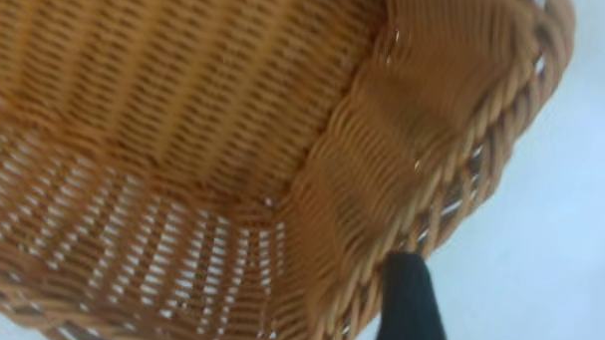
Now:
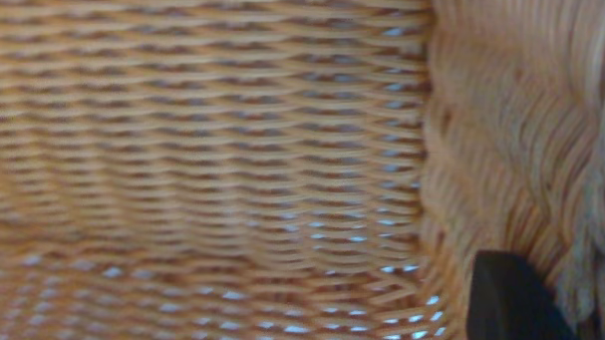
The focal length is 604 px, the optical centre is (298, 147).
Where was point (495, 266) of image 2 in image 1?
on the gripper
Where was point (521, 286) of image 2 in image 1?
on the gripper
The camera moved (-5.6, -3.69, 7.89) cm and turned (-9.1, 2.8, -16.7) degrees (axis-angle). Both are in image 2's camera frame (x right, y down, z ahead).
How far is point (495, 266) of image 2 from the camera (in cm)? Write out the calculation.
Same point in image 1: it moves with the camera, so can't triangulate
Depth by eye ≈ 11.7 cm
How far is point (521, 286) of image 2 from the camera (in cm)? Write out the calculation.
Same point in image 1: it moves with the camera, so can't triangulate
Depth by eye ≈ 10.7 cm
